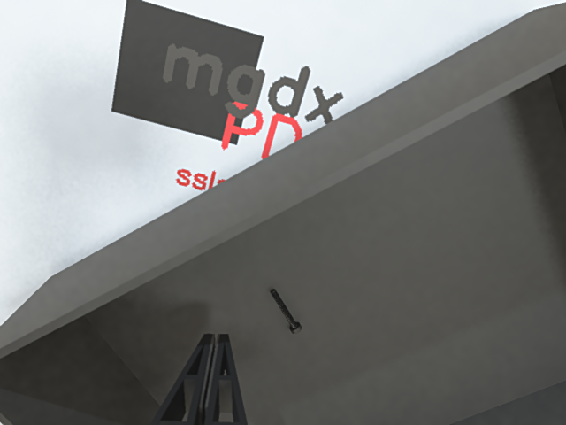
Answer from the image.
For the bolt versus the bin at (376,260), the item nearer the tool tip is the bolt.
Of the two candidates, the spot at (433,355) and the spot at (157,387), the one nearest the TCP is the spot at (157,387).
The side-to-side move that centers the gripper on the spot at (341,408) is 6.1 centimetres right.
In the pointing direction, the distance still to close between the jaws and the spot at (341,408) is 3.5 centimetres.
